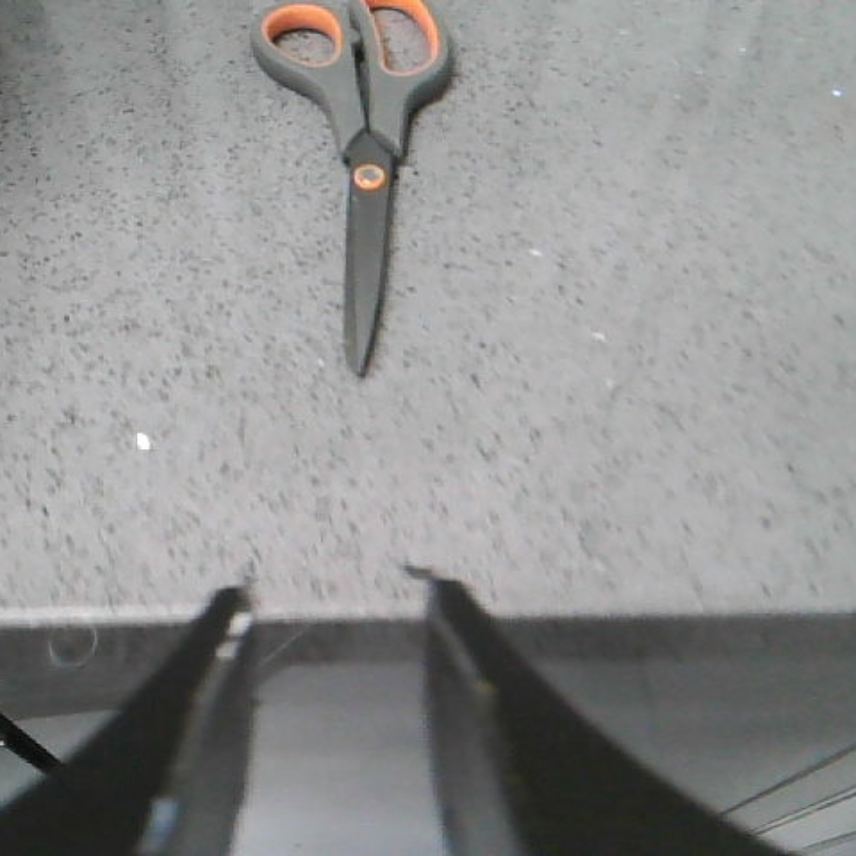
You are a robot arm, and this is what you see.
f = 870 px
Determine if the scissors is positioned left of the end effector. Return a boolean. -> False
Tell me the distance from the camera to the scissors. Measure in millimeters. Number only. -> 333
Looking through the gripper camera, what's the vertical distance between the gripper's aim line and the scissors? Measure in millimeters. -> 63 up
